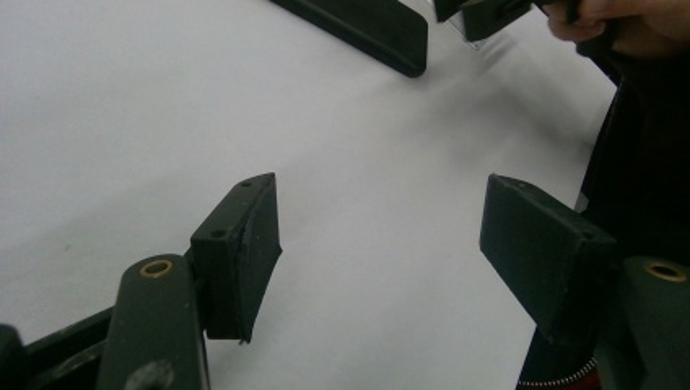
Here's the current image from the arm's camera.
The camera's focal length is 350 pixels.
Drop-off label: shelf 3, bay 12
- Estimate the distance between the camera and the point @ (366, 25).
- about 25.6 cm
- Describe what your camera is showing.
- Two dark gripper jaws are spread apart over a plain white surface, with a flat black object with rounded corners at the top and part of a person's hand holding something dark at the upper right.
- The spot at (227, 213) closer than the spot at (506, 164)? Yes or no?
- yes
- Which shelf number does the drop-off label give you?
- Shelf 3
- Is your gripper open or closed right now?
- Your gripper is open, with a gap between its two jaws.
